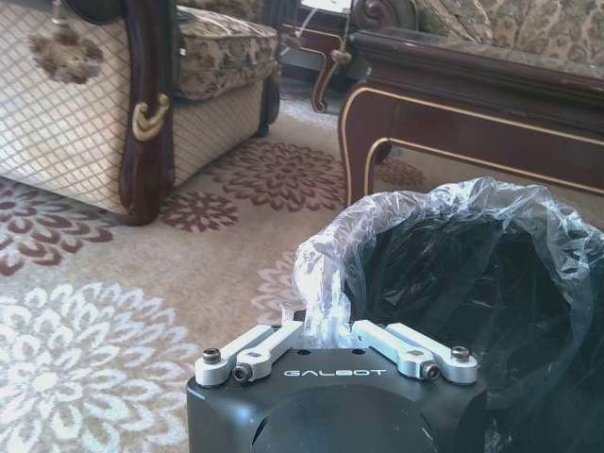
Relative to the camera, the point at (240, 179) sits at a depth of 122 centimeters.
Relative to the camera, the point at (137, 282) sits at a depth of 76 centimeters.
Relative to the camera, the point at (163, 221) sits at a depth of 95 centimeters.
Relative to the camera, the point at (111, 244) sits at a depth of 84 centimeters.
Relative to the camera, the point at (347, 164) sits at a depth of 87 centimeters.
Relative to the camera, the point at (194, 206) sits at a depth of 103 centimeters.
